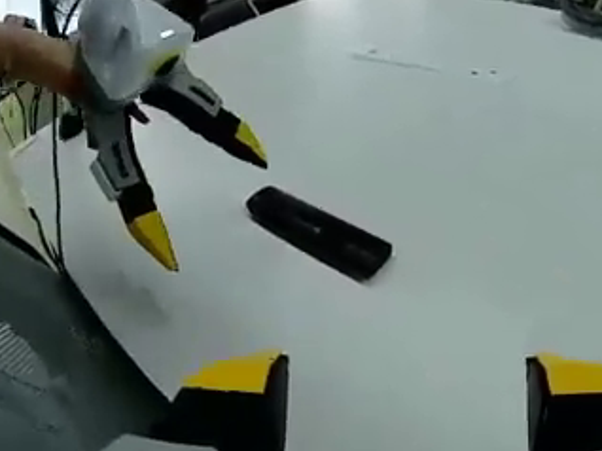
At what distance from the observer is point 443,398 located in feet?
0.779

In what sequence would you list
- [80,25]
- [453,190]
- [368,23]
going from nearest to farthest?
1. [80,25]
2. [453,190]
3. [368,23]

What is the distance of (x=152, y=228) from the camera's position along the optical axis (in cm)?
28.5

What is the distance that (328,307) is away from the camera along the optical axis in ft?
1.028

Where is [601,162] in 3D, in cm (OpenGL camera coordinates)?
(34.2, 6.7, -35.9)

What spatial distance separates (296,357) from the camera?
28.8 cm

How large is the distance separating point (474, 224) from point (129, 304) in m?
0.333

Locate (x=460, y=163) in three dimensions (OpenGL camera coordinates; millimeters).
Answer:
(174, 67, -407)

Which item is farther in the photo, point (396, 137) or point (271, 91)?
point (271, 91)

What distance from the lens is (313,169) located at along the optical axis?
17.73 inches

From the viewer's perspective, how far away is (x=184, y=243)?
1.312ft

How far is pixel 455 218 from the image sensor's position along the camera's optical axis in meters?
0.353

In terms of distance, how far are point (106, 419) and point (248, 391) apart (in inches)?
9.85

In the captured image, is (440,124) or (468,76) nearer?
(440,124)

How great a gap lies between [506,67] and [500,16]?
35.7 centimetres

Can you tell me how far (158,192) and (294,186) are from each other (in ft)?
0.586

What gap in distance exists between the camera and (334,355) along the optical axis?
28.2cm

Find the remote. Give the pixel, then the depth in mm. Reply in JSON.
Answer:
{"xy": [318, 235], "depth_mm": 347}
